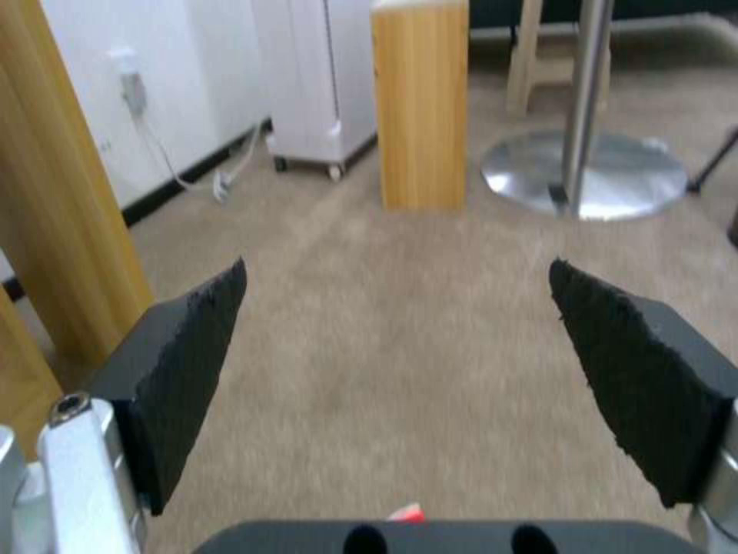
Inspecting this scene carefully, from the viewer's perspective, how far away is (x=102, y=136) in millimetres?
1142

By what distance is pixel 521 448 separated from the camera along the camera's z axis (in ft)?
1.750

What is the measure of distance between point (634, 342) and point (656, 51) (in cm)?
259.1

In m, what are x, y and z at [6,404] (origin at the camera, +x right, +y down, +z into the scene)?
(-0.573, 0.160, 0.583)

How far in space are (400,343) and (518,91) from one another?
122.7 centimetres

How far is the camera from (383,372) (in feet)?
2.181

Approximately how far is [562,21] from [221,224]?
157.4 cm

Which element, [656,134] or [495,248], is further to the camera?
[656,134]

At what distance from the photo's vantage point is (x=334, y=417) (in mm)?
608

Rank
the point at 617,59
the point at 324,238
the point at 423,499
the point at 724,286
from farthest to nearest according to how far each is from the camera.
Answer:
the point at 617,59 > the point at 324,238 > the point at 724,286 > the point at 423,499

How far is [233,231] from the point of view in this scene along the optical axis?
3.684 feet

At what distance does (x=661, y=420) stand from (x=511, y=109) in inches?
67.06

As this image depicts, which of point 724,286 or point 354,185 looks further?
point 354,185

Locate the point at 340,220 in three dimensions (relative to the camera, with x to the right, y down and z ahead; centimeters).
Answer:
(-8.6, -10.9, 108.9)

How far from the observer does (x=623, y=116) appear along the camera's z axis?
142.0 centimetres

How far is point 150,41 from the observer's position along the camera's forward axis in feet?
4.060

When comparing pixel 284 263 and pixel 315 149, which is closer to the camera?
pixel 284 263

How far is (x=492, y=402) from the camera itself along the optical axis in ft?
1.951

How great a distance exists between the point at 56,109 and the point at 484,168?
1053 mm

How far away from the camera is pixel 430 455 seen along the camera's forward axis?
1.778 feet

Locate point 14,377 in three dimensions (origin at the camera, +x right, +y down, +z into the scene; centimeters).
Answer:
(-56.5, 13.0, 58.8)

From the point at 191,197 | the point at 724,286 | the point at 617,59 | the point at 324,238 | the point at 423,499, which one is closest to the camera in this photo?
the point at 423,499

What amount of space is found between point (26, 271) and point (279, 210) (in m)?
0.622
